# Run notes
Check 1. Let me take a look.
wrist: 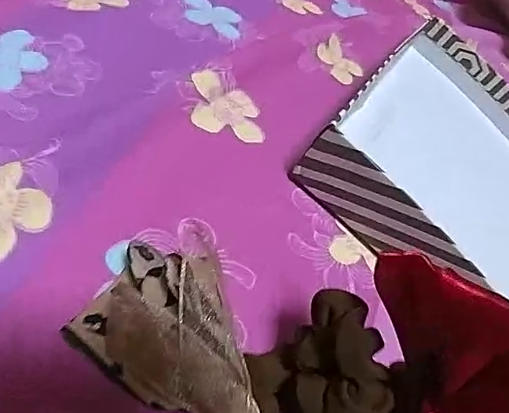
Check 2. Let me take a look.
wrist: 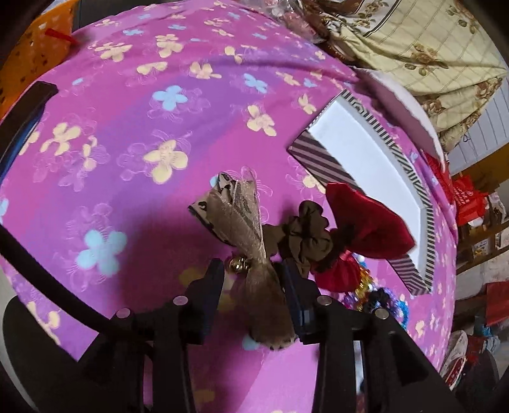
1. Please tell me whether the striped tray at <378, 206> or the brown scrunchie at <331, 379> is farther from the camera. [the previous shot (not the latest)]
The striped tray
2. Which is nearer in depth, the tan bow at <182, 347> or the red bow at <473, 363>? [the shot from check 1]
The red bow
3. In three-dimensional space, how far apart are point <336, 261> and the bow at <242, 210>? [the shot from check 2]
3.2 inches
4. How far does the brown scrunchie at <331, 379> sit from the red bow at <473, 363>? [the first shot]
1.8 inches
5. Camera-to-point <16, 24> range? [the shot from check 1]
8.2 inches
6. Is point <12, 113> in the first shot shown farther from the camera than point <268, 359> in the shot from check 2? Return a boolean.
True
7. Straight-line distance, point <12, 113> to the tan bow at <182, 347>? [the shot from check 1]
4.8 inches
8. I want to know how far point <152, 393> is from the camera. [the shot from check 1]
5.4 inches
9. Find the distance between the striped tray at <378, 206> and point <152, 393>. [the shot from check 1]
4.8 inches
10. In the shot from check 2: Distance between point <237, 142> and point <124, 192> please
4.5 inches
